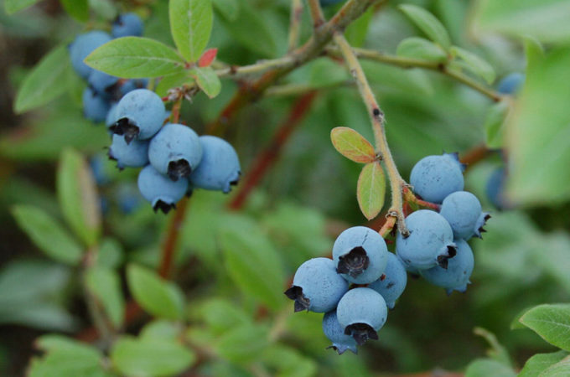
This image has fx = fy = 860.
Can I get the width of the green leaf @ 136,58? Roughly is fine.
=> To grasp the green leaf @ 136,58, the gripper must open about 0.01 metres.
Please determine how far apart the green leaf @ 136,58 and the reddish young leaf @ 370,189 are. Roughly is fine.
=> The actual distance between the green leaf @ 136,58 and the reddish young leaf @ 370,189 is close to 0.07 metres.
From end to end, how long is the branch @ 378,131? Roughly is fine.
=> Measured along its longest side, the branch @ 378,131 is about 0.05 metres.
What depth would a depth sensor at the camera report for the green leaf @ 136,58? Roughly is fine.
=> The green leaf @ 136,58 appears at a camera distance of 0.22 metres.
